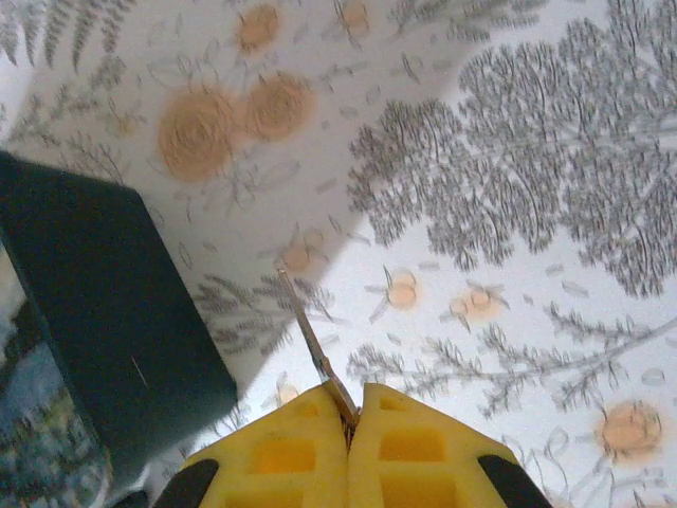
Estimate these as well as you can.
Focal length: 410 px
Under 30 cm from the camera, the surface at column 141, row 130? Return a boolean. true
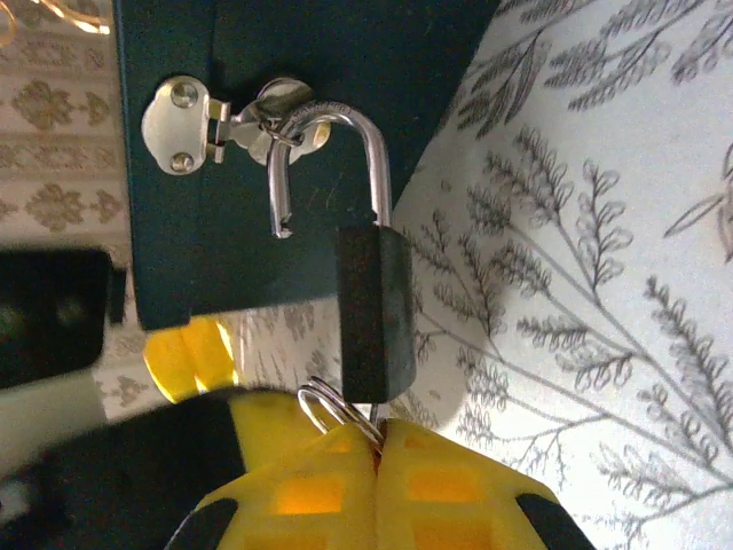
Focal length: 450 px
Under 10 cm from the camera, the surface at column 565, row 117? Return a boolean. true
